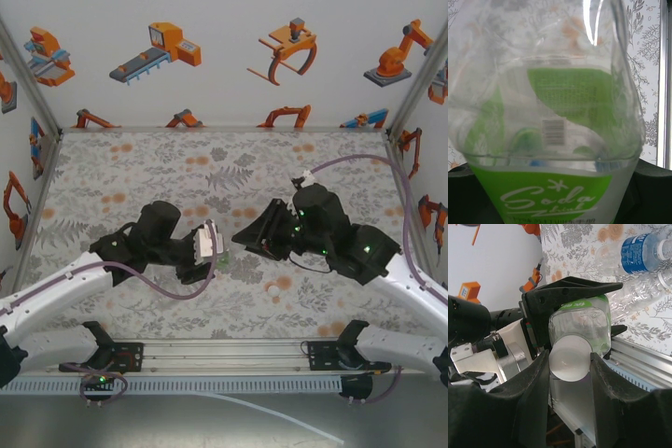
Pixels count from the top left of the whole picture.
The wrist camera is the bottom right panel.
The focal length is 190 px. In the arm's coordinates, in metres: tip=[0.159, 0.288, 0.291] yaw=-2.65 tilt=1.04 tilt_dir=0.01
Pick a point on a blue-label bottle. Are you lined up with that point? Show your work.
Blue-label bottle: at (642, 253)
Spot straight below the gripper: (571, 356)
Gap right in the picture ≈ -0.113 m (measured in the arm's xy plane; from this camera angle, the point appears right of the landing spot)
Gap up in the picture ≈ 0.062 m
Picture right, in the arm's axes = (cos(yaw), sin(yaw)) = (cos(-2.65), sin(-2.65)) = (-0.882, -0.472)
Picture up, in the arm's axes = (-sin(yaw), cos(yaw)) = (0.472, -0.882)
Move = gap right * picture right + gap up * picture up = -0.113 * (-0.882, -0.472) + 0.062 * (0.472, -0.882) = (0.129, -0.001) m
New position = tip + move = (0.159, 0.288) + (0.129, -0.001) = (0.288, 0.287) m
Length of the move = sqrt(0.129^2 + (-0.001)^2) = 0.129 m
Lined up (within 0.02 m)? 0.129 >= 0.02, so no
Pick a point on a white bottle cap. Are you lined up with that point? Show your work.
White bottle cap: at (568, 359)
Spot straight below the gripper: (571, 356)
Gap right in the picture ≈ 0.008 m
Gap up in the picture ≈ 0.004 m
Picture right, in the arm's axes = (cos(yaw), sin(yaw)) = (cos(-2.65), sin(-2.65)) = (-0.882, -0.472)
Picture up, in the arm's axes = (-sin(yaw), cos(yaw)) = (0.472, -0.882)
Move = gap right * picture right + gap up * picture up = 0.008 * (-0.882, -0.472) + 0.004 * (0.472, -0.882) = (-0.005, -0.007) m
New position = tip + move = (0.159, 0.288) + (-0.005, -0.007) = (0.154, 0.281) m
Length of the move = sqrt((-0.005)^2 + (-0.007)^2) = 0.009 m
Lined up (within 0.02 m)? 0.009 < 0.02, so yes
